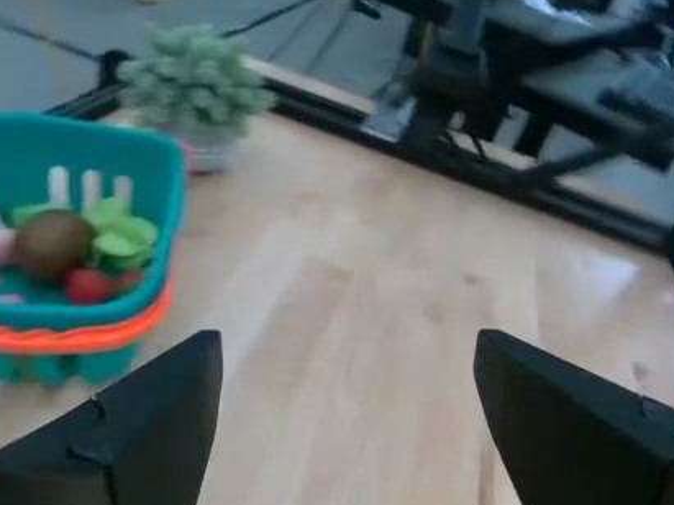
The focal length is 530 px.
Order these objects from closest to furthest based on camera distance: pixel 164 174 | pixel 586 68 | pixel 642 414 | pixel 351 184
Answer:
pixel 642 414 < pixel 164 174 < pixel 351 184 < pixel 586 68

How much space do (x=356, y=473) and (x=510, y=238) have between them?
39.7 cm

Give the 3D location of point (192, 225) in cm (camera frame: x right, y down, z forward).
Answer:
(-14.1, -2.6, 50.9)

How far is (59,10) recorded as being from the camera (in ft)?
9.776

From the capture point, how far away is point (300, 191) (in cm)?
61.2

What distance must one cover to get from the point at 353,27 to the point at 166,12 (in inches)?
50.18

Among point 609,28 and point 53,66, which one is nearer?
point 609,28

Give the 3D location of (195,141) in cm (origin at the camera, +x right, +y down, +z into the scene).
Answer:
(-14.3, -11.1, 53.0)

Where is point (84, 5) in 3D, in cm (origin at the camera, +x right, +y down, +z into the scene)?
(-152.2, -148.5, 312.3)

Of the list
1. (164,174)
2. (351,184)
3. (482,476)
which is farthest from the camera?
(351,184)

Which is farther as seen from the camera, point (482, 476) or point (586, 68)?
point (586, 68)

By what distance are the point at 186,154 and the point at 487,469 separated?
0.405m

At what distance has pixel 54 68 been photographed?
8.078ft

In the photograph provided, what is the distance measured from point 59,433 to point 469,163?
2.401ft

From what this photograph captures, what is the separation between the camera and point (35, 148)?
0.421 metres

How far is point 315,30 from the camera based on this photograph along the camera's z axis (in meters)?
3.560

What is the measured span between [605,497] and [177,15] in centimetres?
383.8

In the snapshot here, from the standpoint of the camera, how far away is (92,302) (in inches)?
14.70

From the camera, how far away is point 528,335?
51.0 cm

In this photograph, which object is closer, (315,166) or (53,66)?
(315,166)

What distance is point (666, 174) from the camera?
92.6cm

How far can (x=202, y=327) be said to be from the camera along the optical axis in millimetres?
409

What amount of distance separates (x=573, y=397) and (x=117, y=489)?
0.061 metres
